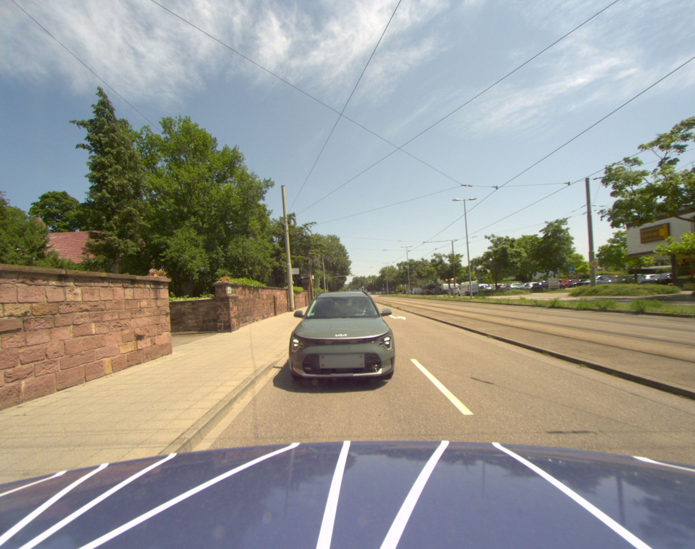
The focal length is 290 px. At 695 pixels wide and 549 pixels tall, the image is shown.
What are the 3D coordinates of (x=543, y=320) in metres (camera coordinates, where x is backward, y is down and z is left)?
(-12.11, 1.95, -8.27)

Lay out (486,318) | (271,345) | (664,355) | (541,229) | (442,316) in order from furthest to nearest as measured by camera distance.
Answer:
1. (541,229)
2. (442,316)
3. (486,318)
4. (271,345)
5. (664,355)

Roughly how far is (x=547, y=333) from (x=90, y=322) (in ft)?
38.5

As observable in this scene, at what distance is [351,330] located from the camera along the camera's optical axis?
5.11 meters

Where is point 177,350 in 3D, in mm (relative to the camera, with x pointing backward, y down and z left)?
(-9008, 2424, 5378)

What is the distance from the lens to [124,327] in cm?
601

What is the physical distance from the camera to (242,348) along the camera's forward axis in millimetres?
8949

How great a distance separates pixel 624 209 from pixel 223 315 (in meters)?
25.2

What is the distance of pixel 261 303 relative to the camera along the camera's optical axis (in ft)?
55.1

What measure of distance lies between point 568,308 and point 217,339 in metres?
16.8

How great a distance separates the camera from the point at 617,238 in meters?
49.5

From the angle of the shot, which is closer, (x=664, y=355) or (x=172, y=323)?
(x=664, y=355)

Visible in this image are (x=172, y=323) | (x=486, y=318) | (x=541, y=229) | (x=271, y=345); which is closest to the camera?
(x=271, y=345)

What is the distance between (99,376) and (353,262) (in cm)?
7199

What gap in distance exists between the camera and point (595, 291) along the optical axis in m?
24.7

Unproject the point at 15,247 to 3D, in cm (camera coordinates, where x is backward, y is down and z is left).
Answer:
(-1898, -169, 2148)

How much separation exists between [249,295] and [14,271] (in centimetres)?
1520

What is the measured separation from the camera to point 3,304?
3941 mm

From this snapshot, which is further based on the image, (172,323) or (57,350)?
(172,323)

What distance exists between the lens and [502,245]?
4390 cm

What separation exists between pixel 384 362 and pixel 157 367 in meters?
5.48

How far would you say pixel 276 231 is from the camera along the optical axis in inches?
1454

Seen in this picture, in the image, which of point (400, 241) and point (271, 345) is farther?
point (400, 241)
